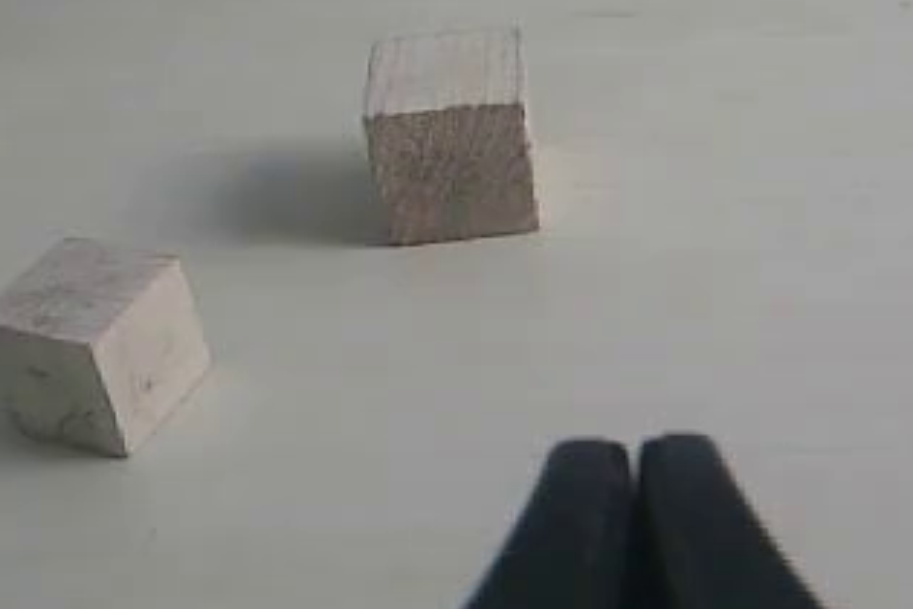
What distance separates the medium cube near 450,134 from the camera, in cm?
43.2
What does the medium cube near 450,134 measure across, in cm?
5.0
